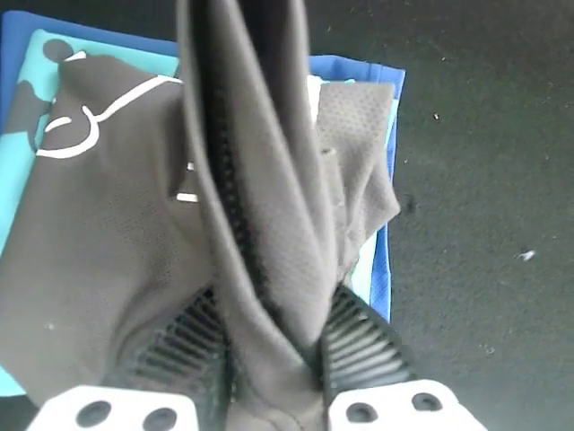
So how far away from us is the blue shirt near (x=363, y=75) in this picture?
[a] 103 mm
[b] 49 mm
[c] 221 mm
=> [c]
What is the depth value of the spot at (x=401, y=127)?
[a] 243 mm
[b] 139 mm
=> [a]
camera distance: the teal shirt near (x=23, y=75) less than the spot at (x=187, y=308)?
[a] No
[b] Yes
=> [a]
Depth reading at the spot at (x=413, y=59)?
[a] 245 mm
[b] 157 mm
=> [a]
